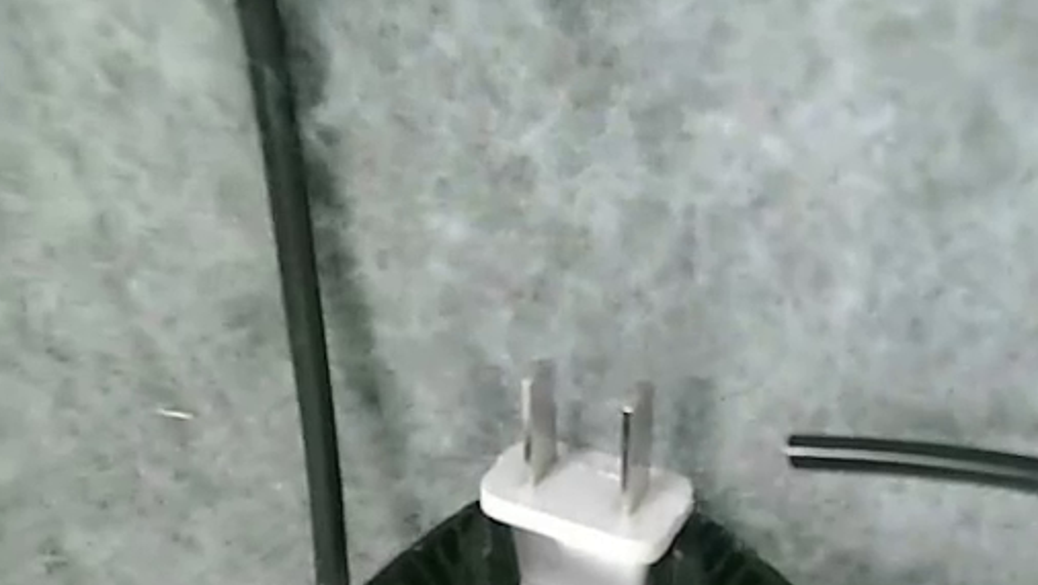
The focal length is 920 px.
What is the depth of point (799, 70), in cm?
9.3
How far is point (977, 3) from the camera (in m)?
0.087
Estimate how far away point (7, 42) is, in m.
0.106
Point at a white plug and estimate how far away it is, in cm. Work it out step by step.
Pixel: (593, 518)
Opposite edges: (481, 493), (649, 564)
Span in the image = √((649 − 481)² + (564 − 493)²) = 182 px
Physical span ≈ 2.3 cm
Depth = focal length × physical span / span in the image = 920 × 2.3 / 182 = 11.6 cm
